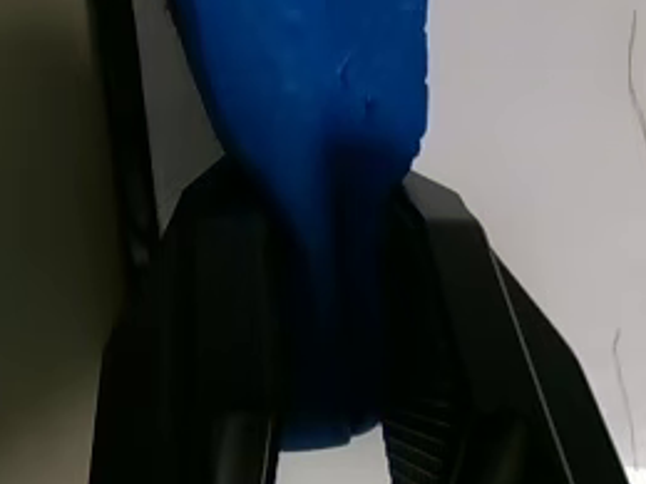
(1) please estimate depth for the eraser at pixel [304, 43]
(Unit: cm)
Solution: 11.7 centimeters
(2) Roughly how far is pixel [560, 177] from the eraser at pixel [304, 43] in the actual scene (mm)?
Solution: 55 millimeters
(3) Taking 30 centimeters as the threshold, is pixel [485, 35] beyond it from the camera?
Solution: nope
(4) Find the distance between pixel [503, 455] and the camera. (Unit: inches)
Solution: 3.5 inches
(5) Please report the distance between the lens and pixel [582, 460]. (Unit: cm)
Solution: 8.6 centimeters
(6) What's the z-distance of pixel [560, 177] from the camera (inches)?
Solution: 6.0 inches
